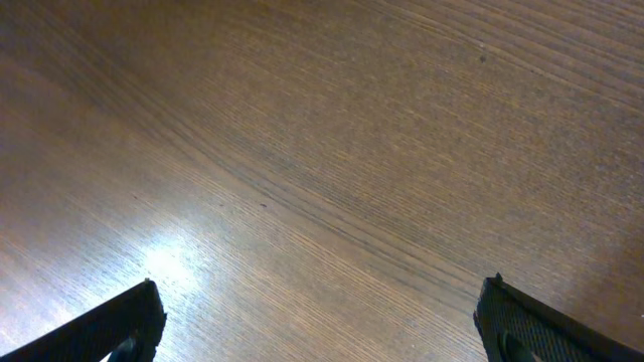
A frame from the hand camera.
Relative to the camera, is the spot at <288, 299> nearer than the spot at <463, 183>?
no

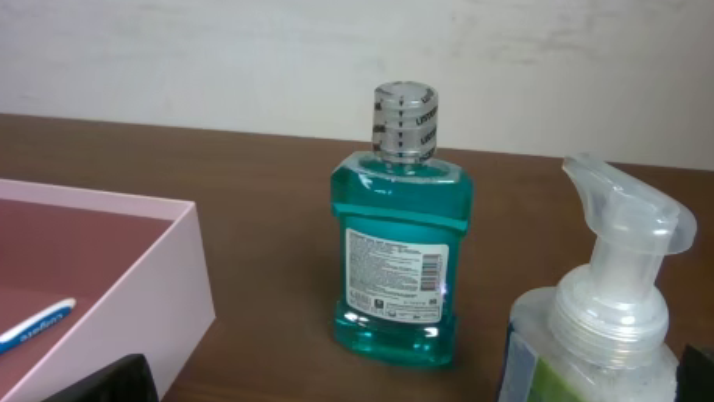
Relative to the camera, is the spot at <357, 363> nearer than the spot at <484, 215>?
yes

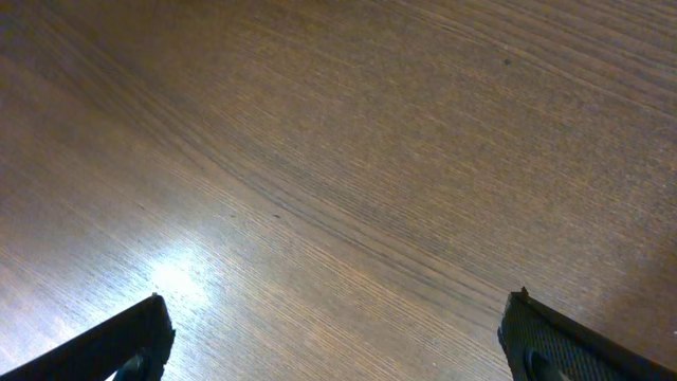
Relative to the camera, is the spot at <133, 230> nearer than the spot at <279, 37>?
no

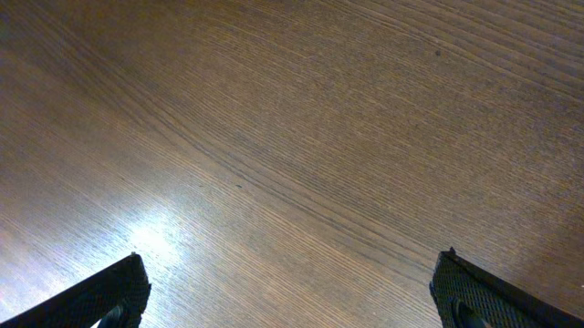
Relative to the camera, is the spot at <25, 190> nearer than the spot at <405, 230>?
no

